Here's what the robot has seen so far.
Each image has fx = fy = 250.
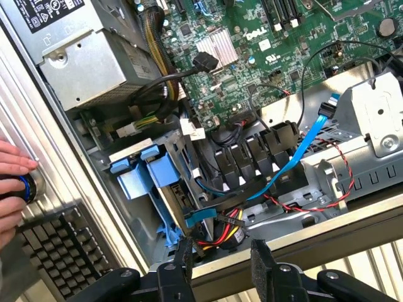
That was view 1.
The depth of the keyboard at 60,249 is four hundred six millimetres.
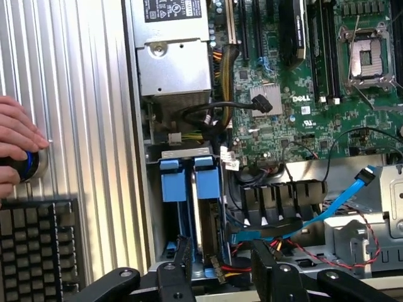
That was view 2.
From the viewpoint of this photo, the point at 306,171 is three hundred eighty-seven millimetres away.
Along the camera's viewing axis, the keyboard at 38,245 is three hundred fifty-four millimetres out.
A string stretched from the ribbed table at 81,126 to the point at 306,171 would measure three hundred sixty-one millimetres.
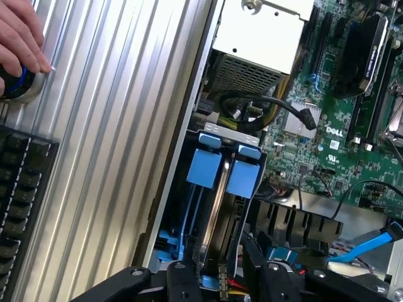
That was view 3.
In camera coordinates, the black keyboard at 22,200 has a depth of two hundred ninety-one millimetres.
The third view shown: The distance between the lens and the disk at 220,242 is one hundred ninety-six millimetres.
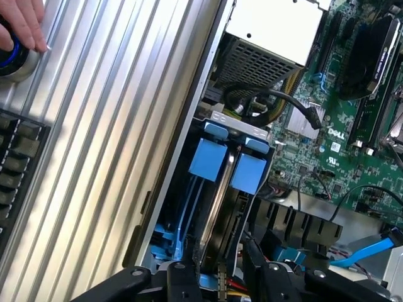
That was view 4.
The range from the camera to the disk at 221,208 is one hundred eighty-six millimetres.
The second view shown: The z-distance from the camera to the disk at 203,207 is two hundred thirty-seven millimetres.
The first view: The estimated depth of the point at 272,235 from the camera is two hundred forty-three millimetres.
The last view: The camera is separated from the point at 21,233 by three hundred five millimetres.
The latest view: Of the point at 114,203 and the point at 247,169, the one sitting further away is the point at 114,203.
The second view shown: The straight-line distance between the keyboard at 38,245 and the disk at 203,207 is two hundred seventy-seven millimetres.
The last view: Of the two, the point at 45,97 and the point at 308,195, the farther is the point at 308,195.
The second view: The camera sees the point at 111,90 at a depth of three hundred ninety millimetres.
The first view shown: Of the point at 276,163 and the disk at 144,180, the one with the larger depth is the point at 276,163.
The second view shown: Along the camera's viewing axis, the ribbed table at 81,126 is three hundred ninety millimetres out.
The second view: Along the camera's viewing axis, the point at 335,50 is three hundred sixty-one millimetres out.
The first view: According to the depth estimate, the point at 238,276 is two hundred thirty-seven millimetres from the camera.
